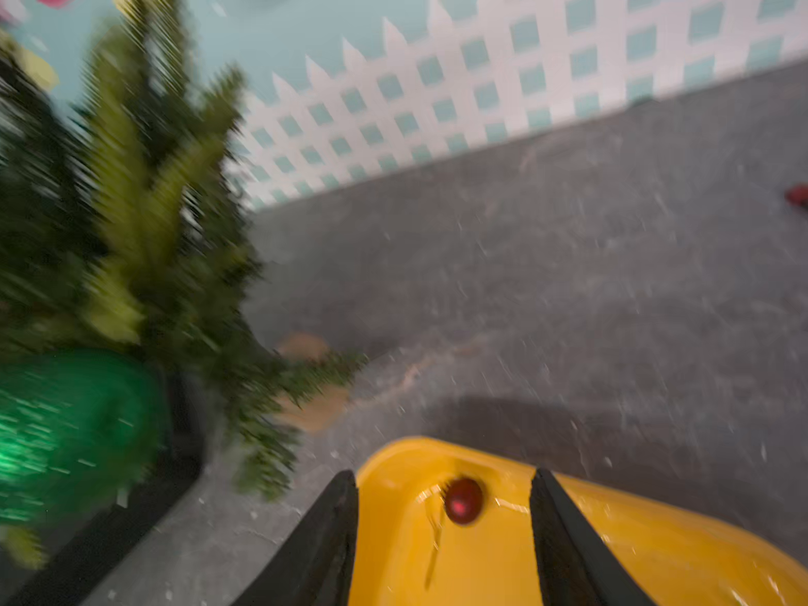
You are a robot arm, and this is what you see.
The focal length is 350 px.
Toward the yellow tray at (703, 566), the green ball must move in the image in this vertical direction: down.
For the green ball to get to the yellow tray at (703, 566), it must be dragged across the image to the right.
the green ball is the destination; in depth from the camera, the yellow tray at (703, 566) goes closer
